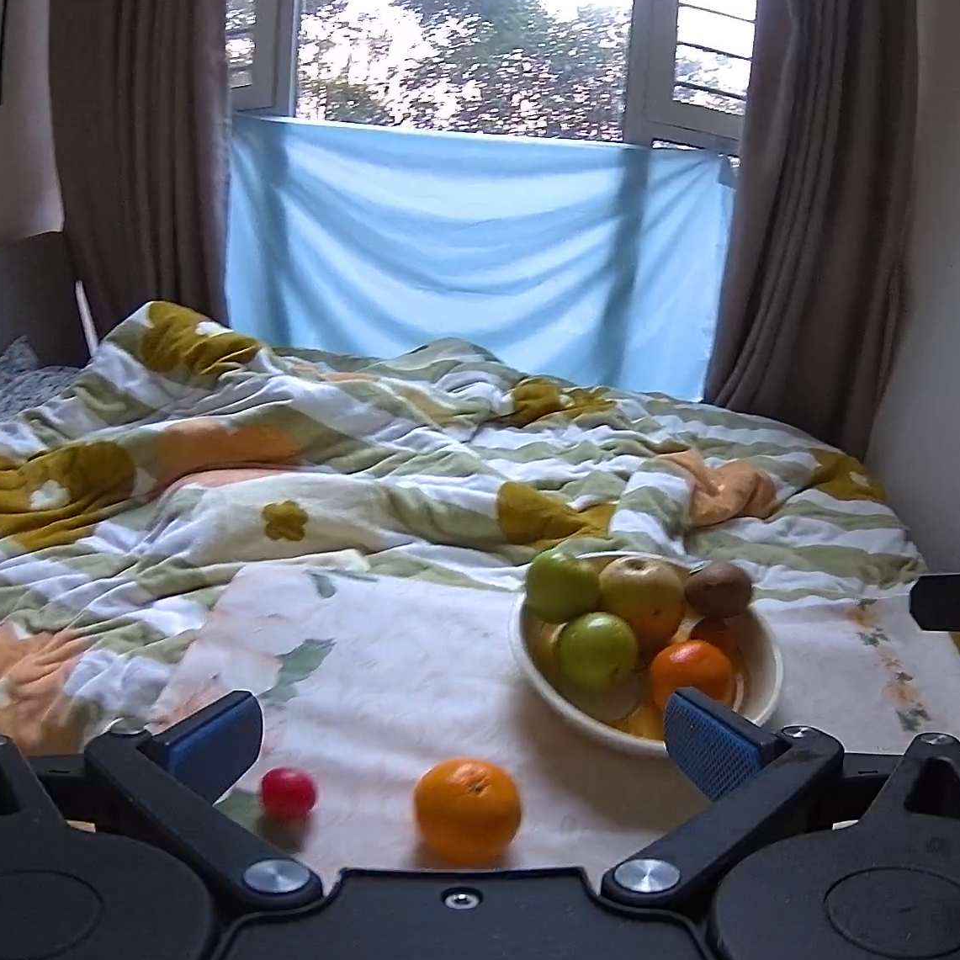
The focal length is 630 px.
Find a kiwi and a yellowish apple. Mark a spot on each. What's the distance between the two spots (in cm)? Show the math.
Kiwi: at (718, 588), depth ≈ 40.3 cm
Yellowish apple: at (642, 592), depth ≈ 40.1 cm
Gap across the image ≈ 5.6 cm
Depth gap = 40.3 - 40.1 = 0.2 cm
Distance = √(gap across the image² + depth gap²) = √(5.6² + 0.2²) = 5.6 cm
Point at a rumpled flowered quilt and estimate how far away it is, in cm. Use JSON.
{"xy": [293, 470], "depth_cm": 93.3}
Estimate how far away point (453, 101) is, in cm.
120.6
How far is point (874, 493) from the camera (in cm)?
103.4
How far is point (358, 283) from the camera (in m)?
1.47
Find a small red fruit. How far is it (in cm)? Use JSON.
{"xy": [288, 793], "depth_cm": 30.5}
